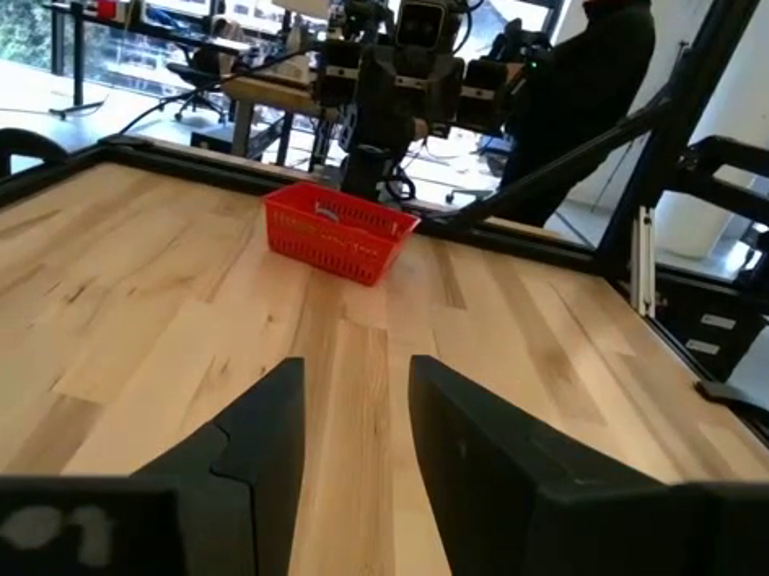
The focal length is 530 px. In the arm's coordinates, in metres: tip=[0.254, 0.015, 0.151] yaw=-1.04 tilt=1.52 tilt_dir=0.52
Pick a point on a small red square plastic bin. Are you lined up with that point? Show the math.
Small red square plastic bin: at (334, 231)
Where the gripper would land if lowered straight down: below the image
Error right in the image ~ 0.026 m
Error up in the image ~ 0.421 m
Image right, in the arm's axes = (cos(yaw), sin(yaw)) = (cos(-1.04), sin(-1.04)) = (0.506, -0.862)
Image up, in the arm's axes = (-sin(yaw), cos(yaw)) = (0.862, 0.506)
Move = error right * image right + error up * image up = 0.026 * (0.506, -0.862) + 0.421 * (0.862, 0.506) = (0.376, 0.191) m
Target = tip + move = (0.254, 0.015) + (0.376, 0.191) = (0.630, 0.206) m
Length of the move = sqrt(0.376**2 + 0.191**2) = 0.422 m
Lined up (within 0.02 m)? 0.422 >= 0.02, so no
